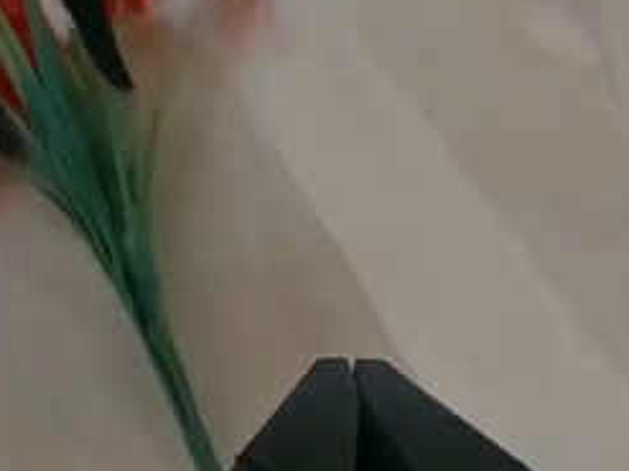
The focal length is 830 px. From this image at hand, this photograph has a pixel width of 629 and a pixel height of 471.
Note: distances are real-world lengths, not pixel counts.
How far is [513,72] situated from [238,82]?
0.322ft

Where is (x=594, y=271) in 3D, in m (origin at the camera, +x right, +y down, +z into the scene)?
(0.078, 0.010, 0.233)

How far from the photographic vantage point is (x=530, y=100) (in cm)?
27.0

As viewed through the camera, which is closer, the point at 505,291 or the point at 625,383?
the point at 625,383

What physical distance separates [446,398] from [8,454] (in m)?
0.13

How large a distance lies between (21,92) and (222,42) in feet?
0.27

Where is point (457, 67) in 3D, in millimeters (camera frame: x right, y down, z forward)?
(48, -57, 285)

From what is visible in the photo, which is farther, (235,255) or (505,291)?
(235,255)

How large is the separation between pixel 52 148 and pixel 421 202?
0.417 feet

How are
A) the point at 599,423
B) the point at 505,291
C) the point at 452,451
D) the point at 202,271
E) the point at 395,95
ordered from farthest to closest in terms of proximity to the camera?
the point at 395,95 > the point at 202,271 > the point at 505,291 > the point at 599,423 > the point at 452,451

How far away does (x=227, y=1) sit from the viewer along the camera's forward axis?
333 mm

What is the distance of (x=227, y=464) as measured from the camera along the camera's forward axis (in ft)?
0.74

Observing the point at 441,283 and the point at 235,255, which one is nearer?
the point at 441,283

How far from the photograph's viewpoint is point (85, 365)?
252mm

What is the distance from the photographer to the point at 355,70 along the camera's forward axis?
29.5cm

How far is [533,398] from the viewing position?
0.22 m

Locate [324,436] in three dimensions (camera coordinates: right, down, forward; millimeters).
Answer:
(1, 19, 79)

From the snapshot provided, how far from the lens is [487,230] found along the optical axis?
0.25m

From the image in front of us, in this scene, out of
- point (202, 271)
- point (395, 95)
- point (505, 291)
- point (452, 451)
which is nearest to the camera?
point (452, 451)

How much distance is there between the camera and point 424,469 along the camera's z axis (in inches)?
2.89

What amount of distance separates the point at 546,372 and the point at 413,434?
0.486 feet

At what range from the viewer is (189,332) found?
25.1cm

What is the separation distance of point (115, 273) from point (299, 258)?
0.06 metres
